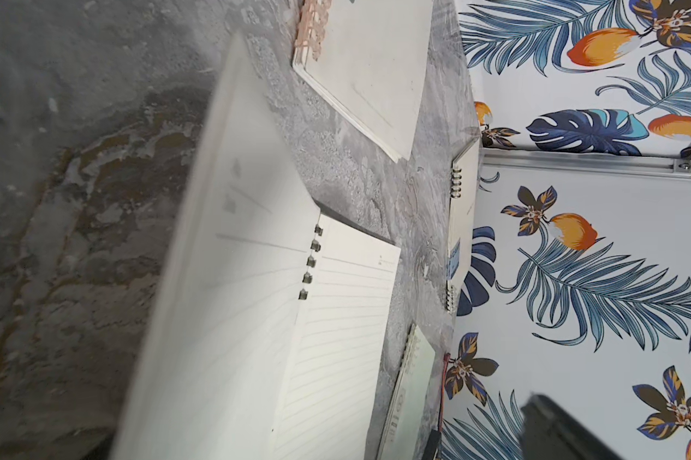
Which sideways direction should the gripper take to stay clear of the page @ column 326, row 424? right
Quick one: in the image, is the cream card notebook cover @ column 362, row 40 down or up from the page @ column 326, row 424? up
